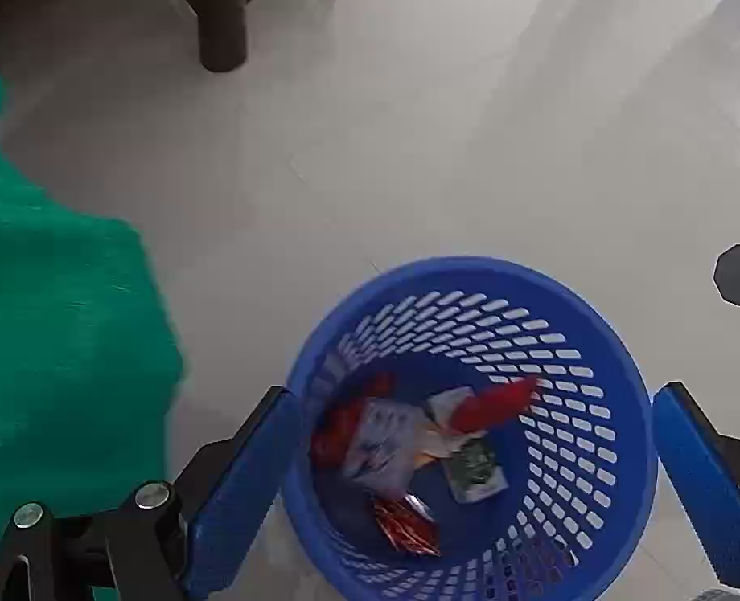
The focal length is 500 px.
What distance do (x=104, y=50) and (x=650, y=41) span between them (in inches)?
45.13

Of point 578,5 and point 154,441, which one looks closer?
point 154,441

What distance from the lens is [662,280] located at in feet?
2.156

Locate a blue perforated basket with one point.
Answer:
(585, 571)

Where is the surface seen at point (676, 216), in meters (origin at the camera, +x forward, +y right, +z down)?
(0.714, 0.517, -0.141)

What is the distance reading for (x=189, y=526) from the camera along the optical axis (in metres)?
0.074

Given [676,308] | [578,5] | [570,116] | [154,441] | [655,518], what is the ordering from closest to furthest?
1. [154,441]
2. [655,518]
3. [676,308]
4. [570,116]
5. [578,5]

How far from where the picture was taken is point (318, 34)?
2.285 feet

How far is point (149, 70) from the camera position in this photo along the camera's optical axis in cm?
61.7

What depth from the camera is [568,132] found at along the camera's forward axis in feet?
2.383

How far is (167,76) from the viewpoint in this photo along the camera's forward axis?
618mm

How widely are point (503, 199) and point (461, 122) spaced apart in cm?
13.8

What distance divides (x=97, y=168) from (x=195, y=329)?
25.8 centimetres

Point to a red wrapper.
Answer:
(494,406)

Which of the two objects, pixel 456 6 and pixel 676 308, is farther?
pixel 456 6

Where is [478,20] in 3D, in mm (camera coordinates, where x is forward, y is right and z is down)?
(788, 179, -515)

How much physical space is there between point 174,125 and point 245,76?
0.421 ft

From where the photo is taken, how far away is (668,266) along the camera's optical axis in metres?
0.671

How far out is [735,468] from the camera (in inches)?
2.62
